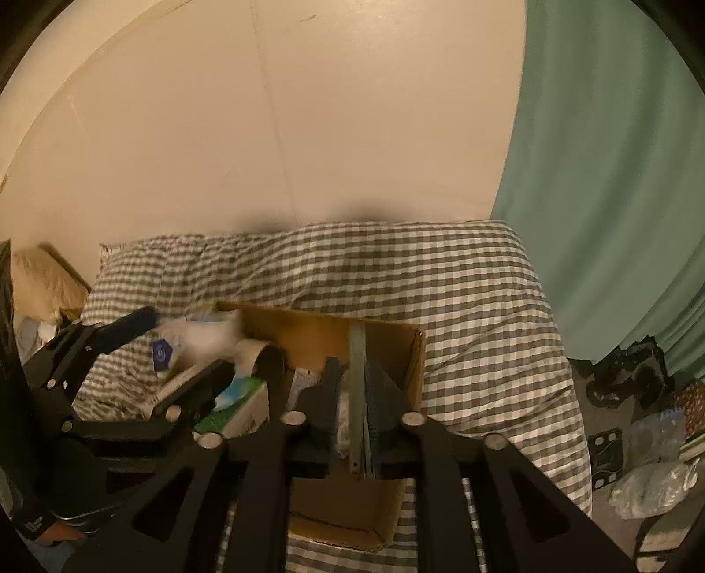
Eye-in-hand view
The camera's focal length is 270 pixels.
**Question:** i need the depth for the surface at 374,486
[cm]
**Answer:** roughly 21.9 centimeters

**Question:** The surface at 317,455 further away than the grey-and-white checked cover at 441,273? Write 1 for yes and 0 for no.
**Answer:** 0

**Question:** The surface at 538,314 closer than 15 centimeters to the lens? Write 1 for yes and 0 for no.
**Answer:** 0

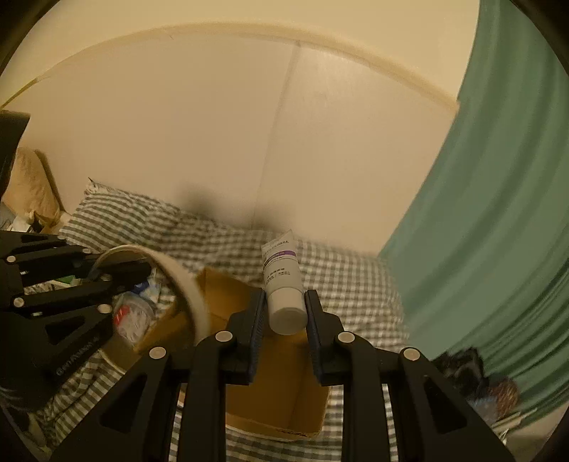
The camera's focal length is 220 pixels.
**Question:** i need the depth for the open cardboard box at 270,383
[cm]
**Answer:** roughly 28.5 centimeters

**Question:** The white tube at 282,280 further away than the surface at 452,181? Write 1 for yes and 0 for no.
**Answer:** 0

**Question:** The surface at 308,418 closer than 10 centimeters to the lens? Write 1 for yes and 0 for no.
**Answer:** 0

